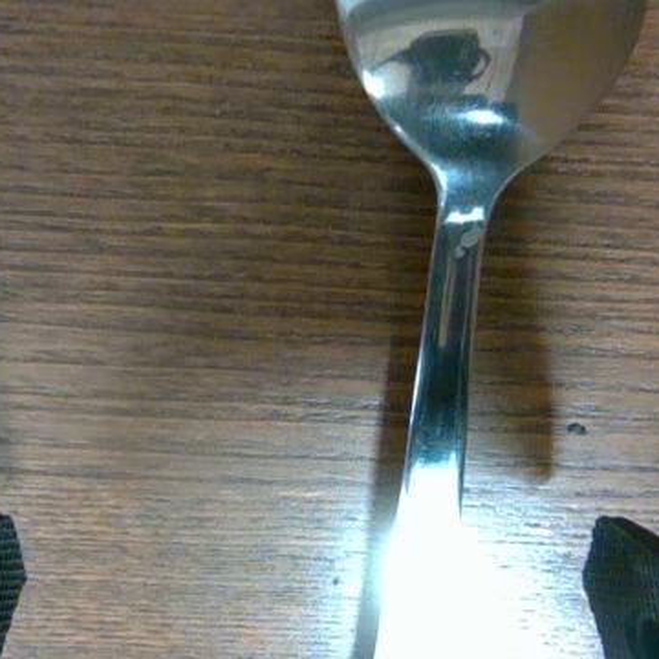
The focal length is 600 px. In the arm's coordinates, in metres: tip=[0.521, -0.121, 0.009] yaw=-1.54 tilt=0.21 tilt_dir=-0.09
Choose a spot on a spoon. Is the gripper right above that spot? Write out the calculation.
Spoon: at (487, 72)
Going straight down, the gripper lands at: (294, 499)
Error right in the picture ~ 0.024 m
Error up in the picture ~ 0.070 m
Picture right, in the arm's axes = (cos(yaw), sin(yaw)) = (cos(-1.54), sin(-1.54)) = (0.031, -1.000)
Picture up, in the arm's axes = (-sin(yaw), cos(yaw)) = (1.000, 0.031)
Move = error right * picture right + error up * picture up = 0.024 * (0.031, -1.000) + 0.070 * (1.000, 0.031) = (0.071, -0.022) m
Target = tip + move = (0.521, -0.121) + (0.071, -0.022) = (0.592, -0.143) m
Length of the move = sqrt(0.071**2 + (-0.022)**2) = 0.074 m
Lined up (within 0.02 m)? 0.074 >= 0.02, so no
